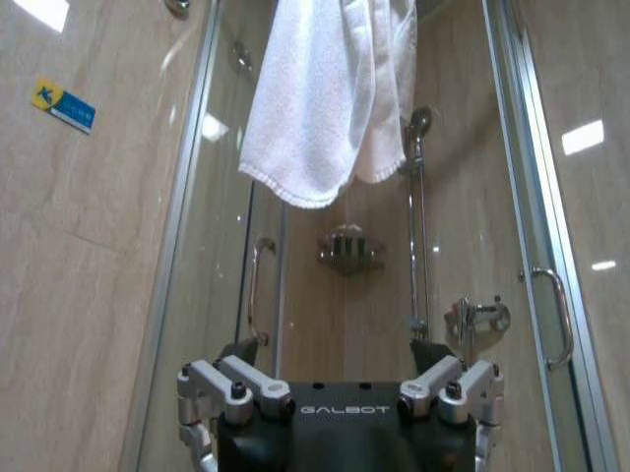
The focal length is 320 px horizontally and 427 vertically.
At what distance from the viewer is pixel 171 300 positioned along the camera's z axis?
0.879m

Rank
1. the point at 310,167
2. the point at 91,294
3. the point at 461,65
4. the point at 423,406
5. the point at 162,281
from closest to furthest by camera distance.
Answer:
the point at 423,406, the point at 310,167, the point at 91,294, the point at 162,281, the point at 461,65

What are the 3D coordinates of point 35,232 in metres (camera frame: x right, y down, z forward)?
(-0.633, -0.011, 0.705)

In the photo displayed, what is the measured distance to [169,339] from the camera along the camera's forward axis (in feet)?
2.819

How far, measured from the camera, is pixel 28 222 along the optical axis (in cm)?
69.8

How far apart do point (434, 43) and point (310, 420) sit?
170.7 cm

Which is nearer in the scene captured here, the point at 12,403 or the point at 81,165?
the point at 12,403

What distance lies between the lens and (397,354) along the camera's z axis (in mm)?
1327

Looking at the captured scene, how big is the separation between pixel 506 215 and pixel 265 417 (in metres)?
1.246

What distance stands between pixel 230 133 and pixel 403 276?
836 millimetres

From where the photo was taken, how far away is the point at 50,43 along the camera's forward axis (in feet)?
2.600

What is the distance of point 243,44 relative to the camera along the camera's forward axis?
127.2 centimetres

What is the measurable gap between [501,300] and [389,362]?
0.474 meters

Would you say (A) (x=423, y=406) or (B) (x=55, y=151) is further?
(B) (x=55, y=151)

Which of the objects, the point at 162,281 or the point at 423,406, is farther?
the point at 162,281

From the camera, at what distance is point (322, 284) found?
1.437m

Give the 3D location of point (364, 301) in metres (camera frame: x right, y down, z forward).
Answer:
(0.216, 0.219, 1.503)

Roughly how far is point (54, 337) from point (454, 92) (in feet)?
5.038

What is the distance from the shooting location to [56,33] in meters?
0.805

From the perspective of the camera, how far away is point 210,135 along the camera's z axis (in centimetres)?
107.6

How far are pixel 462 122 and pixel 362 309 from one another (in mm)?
756

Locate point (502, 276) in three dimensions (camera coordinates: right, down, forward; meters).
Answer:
(0.652, 0.100, 1.125)

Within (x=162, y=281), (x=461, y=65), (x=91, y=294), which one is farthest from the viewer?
(x=461, y=65)
